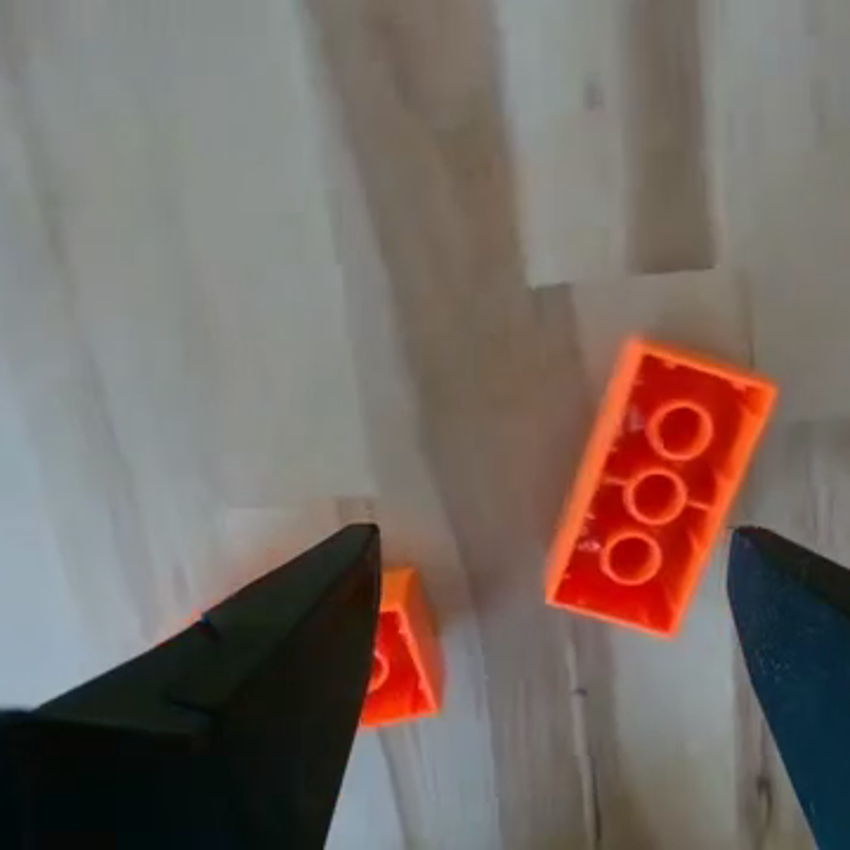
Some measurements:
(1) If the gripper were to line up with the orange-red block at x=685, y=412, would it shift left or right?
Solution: right
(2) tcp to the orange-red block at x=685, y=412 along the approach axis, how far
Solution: approximately 6 centimeters
